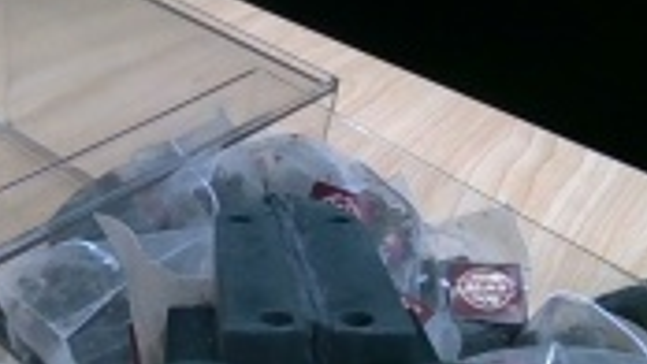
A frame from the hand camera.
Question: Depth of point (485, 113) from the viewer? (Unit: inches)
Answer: Around 20 inches.

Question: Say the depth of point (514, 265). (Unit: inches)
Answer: Around 10 inches.

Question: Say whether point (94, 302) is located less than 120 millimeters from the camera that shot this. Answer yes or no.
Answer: No.

